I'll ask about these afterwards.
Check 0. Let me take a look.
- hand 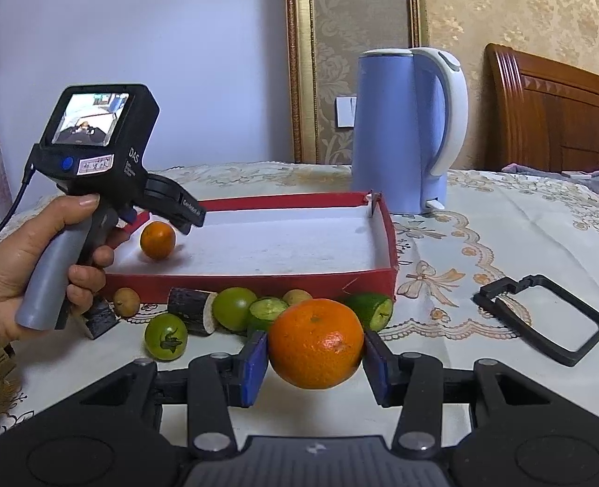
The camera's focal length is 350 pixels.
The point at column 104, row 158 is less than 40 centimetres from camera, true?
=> Yes.
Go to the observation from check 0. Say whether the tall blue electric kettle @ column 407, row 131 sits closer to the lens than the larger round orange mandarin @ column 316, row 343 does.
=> No.
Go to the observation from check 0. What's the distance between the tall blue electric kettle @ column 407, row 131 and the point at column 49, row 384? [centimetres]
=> ~48.6 centimetres.
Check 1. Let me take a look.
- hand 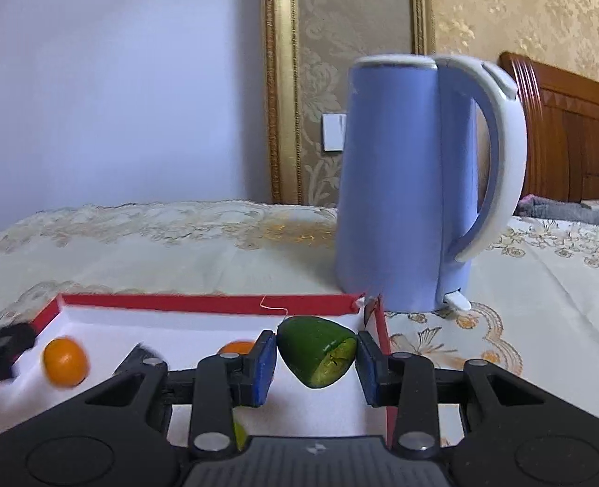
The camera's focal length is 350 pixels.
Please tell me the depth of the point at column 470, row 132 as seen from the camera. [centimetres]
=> ~25.5 centimetres.
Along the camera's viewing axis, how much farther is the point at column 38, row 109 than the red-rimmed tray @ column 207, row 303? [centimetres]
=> ~51.8 centimetres.
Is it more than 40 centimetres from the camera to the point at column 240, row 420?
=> No.
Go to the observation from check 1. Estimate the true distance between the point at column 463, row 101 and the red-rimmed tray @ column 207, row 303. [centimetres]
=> ~27.4 centimetres.
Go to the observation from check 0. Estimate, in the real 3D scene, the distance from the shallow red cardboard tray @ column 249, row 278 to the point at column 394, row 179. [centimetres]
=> ~27.5 centimetres.
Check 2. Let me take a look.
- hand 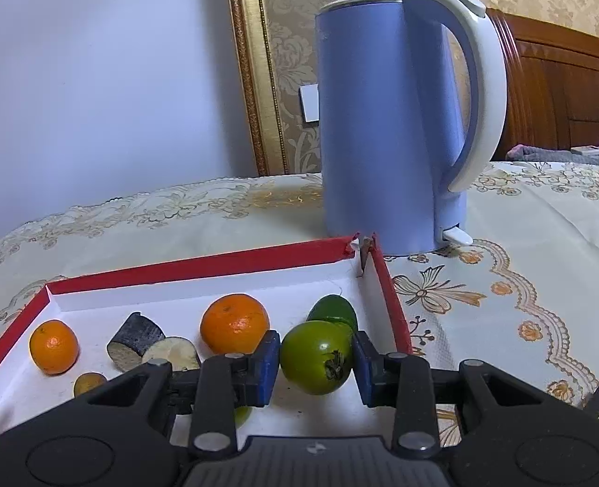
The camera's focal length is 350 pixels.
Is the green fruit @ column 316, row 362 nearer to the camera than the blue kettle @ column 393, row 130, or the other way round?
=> The green fruit.
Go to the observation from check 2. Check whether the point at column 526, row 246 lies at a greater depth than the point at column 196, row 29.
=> No.
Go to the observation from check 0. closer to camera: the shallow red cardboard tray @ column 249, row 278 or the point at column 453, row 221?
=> The shallow red cardboard tray @ column 249, row 278.
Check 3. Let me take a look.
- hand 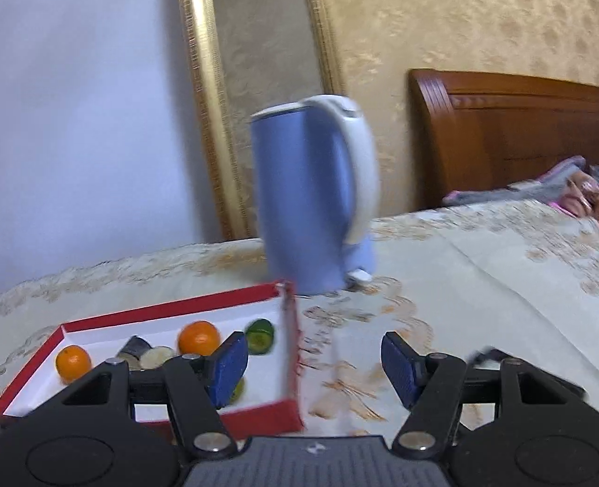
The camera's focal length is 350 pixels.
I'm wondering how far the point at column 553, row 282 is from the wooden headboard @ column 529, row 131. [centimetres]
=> ~95.8 centimetres.
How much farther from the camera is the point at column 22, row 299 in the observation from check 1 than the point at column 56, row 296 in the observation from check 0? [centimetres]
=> 16.6 centimetres.
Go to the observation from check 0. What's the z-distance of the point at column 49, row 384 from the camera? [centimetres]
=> ~20.8 centimetres.
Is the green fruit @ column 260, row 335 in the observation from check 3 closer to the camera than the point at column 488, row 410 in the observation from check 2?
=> No.
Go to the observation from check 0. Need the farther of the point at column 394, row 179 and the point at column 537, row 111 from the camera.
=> The point at column 537, row 111.
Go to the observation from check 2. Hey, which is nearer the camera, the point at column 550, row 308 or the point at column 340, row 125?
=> The point at column 550, row 308.
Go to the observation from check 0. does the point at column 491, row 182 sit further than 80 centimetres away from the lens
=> No.
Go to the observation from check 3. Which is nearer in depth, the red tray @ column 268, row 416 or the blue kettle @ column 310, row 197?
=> The red tray.
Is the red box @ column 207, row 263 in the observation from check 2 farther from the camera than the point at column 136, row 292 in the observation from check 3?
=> No.
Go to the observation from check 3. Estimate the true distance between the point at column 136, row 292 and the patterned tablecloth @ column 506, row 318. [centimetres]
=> ~54.4 centimetres.
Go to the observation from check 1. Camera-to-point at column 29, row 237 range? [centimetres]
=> ~55.9 centimetres.
